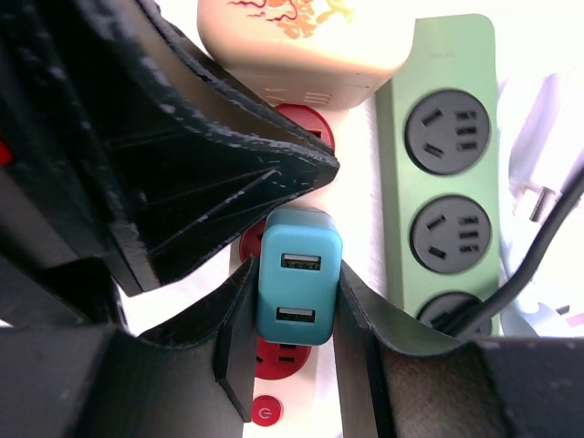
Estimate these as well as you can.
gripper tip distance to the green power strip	9.0 centimeters
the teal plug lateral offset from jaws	right by 0.2 centimeters
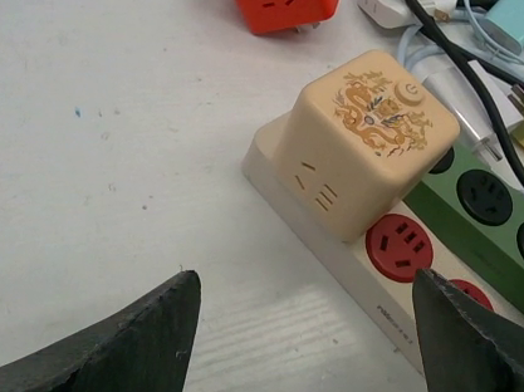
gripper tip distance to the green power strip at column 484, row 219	15.5 centimeters
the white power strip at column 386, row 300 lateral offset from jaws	right by 3.3 centimeters
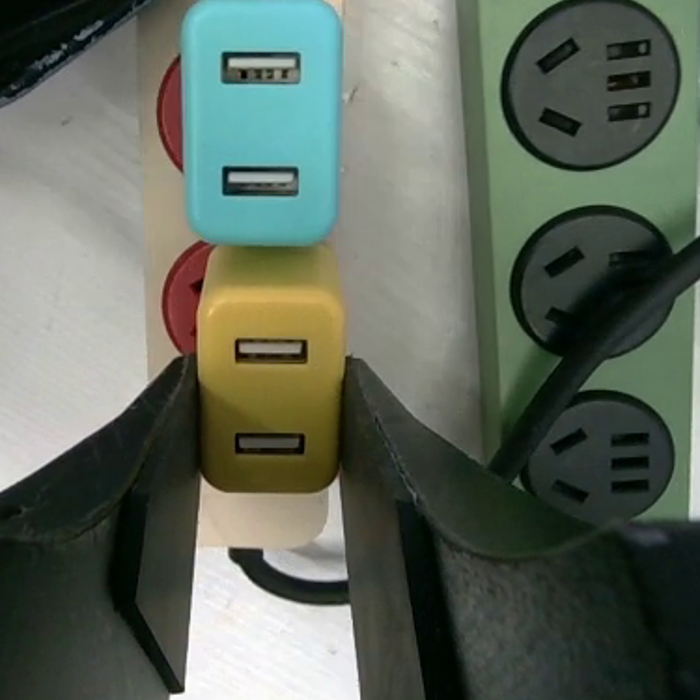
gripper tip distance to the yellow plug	2.5 centimeters
